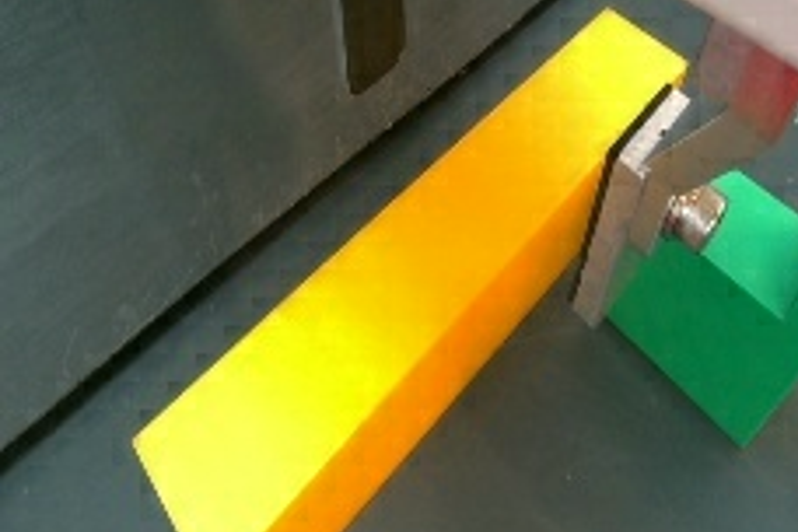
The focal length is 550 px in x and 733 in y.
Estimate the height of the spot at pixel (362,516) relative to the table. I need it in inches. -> Its height is 0.0 inches.
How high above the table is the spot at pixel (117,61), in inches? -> Its height is 2.1 inches.
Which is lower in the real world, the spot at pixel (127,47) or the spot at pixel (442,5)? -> The spot at pixel (442,5) is lower.
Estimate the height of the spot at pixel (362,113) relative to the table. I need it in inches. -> Its height is 0.6 inches.
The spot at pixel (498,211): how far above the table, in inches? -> Its height is 1.4 inches.
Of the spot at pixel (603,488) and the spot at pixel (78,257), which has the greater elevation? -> The spot at pixel (78,257) is higher.
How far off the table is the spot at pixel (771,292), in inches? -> Its height is 1.8 inches.
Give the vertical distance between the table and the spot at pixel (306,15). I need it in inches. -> It's 1.6 inches up.
